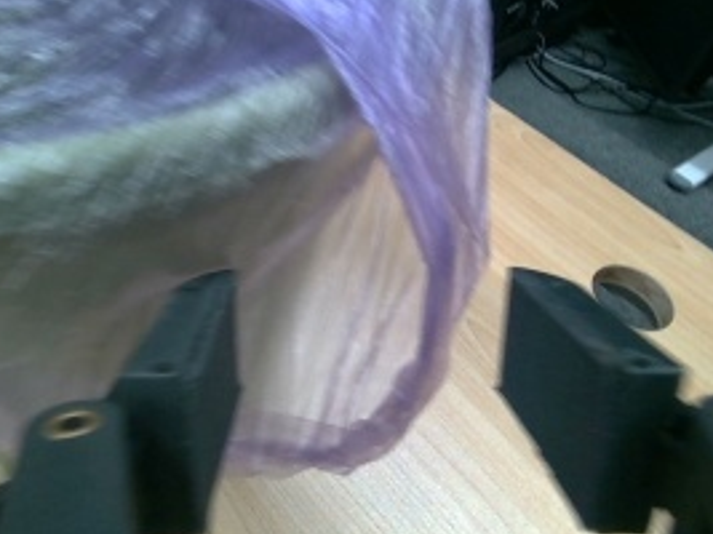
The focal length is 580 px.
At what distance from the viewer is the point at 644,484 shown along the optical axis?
7.8 cm

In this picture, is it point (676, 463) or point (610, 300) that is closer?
point (676, 463)

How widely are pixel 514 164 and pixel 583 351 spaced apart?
0.37 meters

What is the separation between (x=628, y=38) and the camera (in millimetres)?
1736

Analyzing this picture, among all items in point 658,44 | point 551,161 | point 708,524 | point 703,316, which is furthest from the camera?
point 658,44

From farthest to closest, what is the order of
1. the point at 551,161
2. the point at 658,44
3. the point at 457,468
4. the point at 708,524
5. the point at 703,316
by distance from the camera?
1. the point at 658,44
2. the point at 551,161
3. the point at 703,316
4. the point at 457,468
5. the point at 708,524

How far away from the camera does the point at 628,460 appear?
7.7 centimetres

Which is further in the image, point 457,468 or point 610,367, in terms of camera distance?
point 457,468

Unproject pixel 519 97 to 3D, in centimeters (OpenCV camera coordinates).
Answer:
(46.4, -48.7, 169.8)

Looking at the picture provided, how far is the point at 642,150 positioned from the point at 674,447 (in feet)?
5.71

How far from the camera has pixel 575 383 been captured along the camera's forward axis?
82 millimetres

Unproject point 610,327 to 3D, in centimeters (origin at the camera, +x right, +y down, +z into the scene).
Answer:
(3.6, 0.9, 8.5)

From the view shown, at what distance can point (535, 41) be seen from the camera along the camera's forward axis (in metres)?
1.79

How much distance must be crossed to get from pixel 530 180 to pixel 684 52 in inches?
55.36

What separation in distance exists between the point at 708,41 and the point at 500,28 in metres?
0.50

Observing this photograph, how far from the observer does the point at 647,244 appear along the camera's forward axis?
0.39 meters

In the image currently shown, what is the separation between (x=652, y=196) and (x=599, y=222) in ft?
4.11

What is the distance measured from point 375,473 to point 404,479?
13 mm

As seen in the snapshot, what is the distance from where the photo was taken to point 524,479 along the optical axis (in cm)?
27.3

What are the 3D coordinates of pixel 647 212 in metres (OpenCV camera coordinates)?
(0.202, -0.038, 0.417)

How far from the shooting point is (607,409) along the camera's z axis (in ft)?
0.25

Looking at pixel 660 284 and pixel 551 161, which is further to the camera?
pixel 551 161

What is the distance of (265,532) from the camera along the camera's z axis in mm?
237
